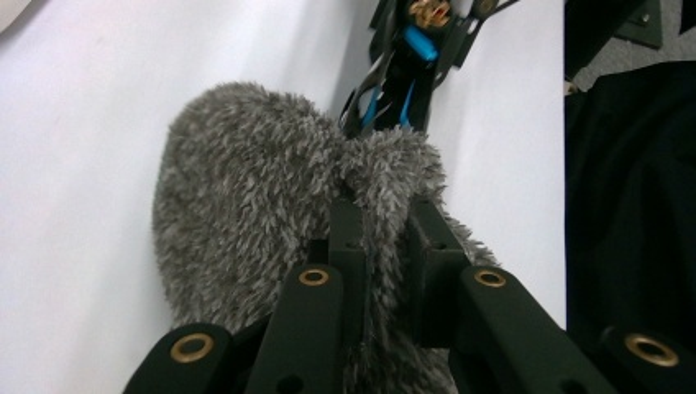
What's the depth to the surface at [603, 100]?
approx. 13.0 inches
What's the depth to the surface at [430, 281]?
approx. 3.0 inches
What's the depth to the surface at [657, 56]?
approx. 45.7 inches
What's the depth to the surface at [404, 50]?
approx. 6.6 inches
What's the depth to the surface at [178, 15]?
approx. 8.2 inches
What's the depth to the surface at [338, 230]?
approx. 3.3 inches
